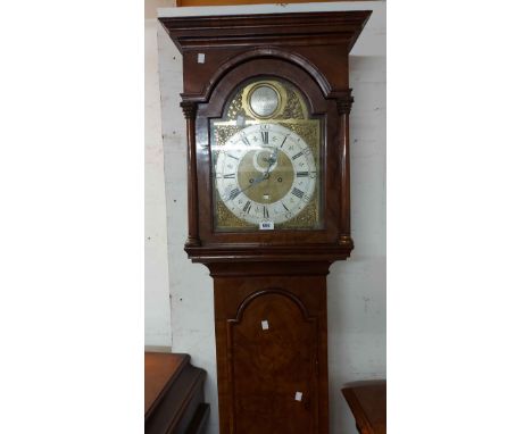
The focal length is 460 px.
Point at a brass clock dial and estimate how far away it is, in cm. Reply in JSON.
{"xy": [266, 160], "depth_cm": 131.6}
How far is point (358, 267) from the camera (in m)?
1.668
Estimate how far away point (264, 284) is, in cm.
137.0
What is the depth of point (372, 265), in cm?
166.8
